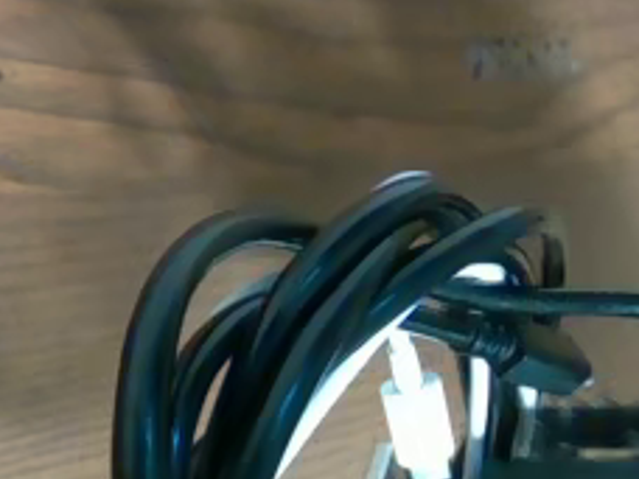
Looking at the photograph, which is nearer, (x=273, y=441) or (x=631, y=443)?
(x=273, y=441)

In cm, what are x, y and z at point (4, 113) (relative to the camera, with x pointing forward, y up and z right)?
(24.1, 3.5, -8.6)

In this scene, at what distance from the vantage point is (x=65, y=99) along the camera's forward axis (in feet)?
0.838

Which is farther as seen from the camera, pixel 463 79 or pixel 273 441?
pixel 463 79

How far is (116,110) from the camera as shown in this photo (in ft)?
0.876

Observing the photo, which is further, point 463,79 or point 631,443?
point 463,79

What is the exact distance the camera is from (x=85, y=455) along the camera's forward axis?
0.832 feet

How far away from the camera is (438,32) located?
37.7cm

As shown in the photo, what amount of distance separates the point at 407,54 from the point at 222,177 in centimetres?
10.6

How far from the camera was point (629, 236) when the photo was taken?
476 millimetres

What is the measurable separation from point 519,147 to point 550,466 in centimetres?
26.4

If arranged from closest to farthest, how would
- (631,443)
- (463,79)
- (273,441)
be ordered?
(273,441)
(631,443)
(463,79)

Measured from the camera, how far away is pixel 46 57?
252mm

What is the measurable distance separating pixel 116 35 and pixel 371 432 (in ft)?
0.558

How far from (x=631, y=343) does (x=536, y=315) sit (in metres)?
0.329

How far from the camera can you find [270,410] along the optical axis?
98 mm

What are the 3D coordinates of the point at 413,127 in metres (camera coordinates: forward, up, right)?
(0.363, 0.043, 0.034)

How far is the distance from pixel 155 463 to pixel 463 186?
11.98 inches

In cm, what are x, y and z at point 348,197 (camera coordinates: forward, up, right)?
(33.6, 1.5, 0.9)

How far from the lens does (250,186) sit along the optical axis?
0.995 feet

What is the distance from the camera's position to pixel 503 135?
40.5cm

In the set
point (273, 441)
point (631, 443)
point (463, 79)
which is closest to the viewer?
point (273, 441)
